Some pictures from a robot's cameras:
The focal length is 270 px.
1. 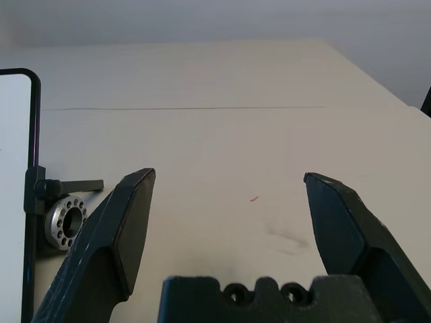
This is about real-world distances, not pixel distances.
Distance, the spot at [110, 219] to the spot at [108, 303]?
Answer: 0.025 metres or so.
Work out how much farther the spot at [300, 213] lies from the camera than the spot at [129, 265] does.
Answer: Something like 0.150 metres.
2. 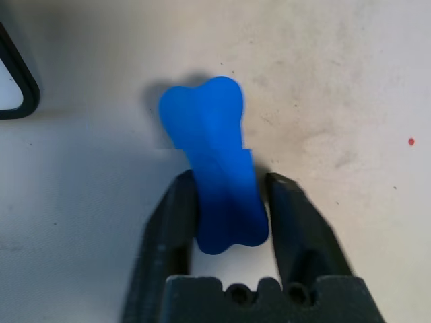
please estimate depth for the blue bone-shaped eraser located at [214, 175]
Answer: Maybe 0.106 metres.
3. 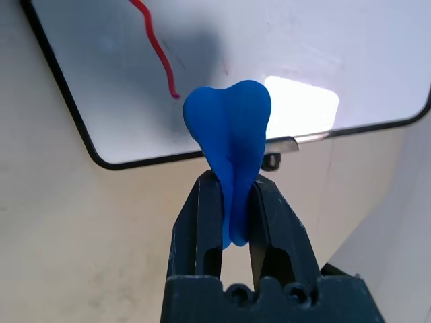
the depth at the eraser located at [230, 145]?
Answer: That's 0.103 metres.
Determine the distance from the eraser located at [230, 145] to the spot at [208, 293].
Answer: About 0.057 metres apart.
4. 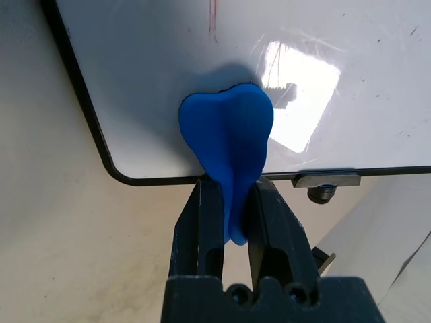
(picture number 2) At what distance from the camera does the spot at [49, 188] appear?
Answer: Approximately 0.140 metres.
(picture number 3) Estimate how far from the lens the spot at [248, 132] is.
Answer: It's roughly 0.101 metres from the lens.
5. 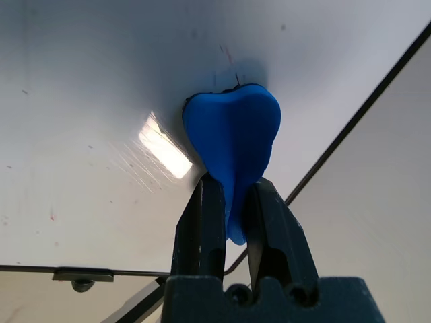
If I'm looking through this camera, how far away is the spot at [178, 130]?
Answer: I'd say 0.126 metres.
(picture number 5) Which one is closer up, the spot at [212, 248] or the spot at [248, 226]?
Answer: Should be the spot at [212, 248].
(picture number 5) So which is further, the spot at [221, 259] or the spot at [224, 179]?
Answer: My answer is the spot at [224, 179].
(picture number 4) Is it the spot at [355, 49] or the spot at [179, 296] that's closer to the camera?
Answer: It looks like the spot at [179, 296] is nearer.
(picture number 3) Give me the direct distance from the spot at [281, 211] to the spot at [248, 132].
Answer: Approximately 0.031 metres.
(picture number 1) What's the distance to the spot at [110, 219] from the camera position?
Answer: It's roughly 0.082 metres from the lens.
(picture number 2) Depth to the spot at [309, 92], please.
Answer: Somewhere near 0.132 metres.
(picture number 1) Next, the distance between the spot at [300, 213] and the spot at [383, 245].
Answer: Around 0.167 metres, point to point.
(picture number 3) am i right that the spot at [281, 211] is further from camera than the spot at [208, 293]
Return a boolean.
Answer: True
